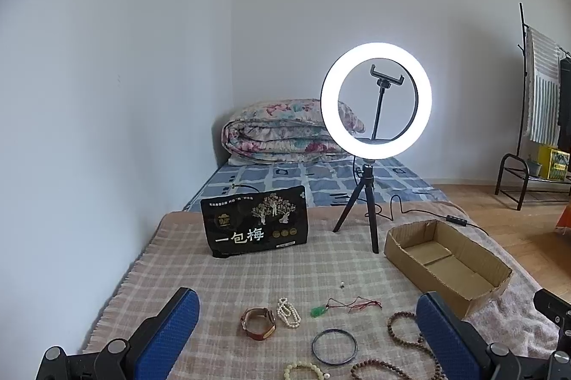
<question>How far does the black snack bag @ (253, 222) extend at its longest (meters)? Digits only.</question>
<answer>0.23</answer>
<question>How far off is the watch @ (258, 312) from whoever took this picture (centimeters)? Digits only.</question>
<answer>42</answer>
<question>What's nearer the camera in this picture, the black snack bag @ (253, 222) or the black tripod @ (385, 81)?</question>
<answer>black tripod</answer>
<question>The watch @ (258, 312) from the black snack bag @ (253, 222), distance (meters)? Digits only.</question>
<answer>0.22</answer>
